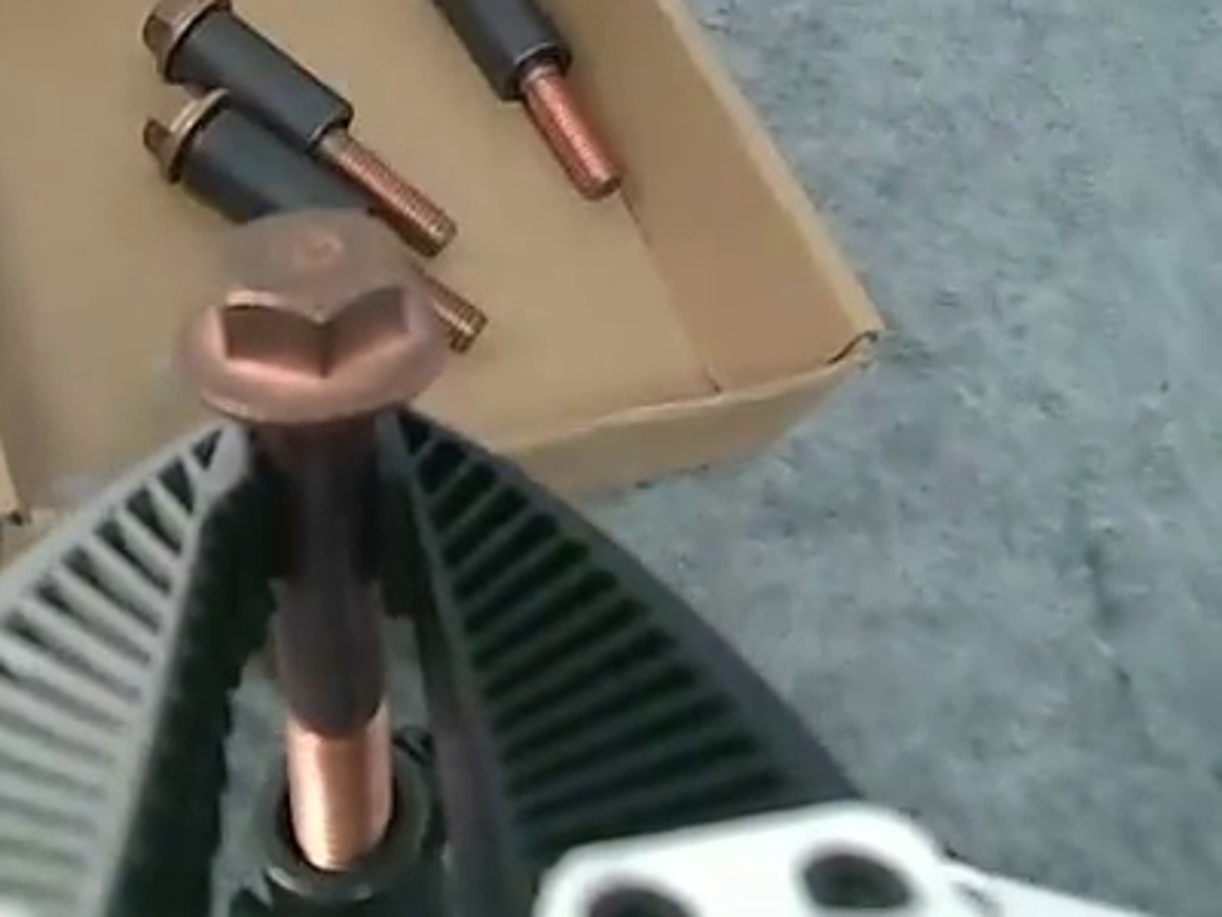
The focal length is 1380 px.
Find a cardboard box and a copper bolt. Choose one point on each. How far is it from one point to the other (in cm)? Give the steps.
Cardboard box: at (673, 319), depth ≈ 35.6 cm
Copper bolt: at (551, 105), depth ≈ 36.6 cm
Offset in the image plane ≈ 6.4 cm
Depth offset = 36.6 - 35.6 = 1.0 cm
Total distance = √(offset in the image plane² + depth offset²) = √(6.4² + 1.0²) = 6.5 cm
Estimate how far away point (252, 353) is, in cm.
11.2
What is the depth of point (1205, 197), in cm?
40.4
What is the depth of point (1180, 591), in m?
0.33
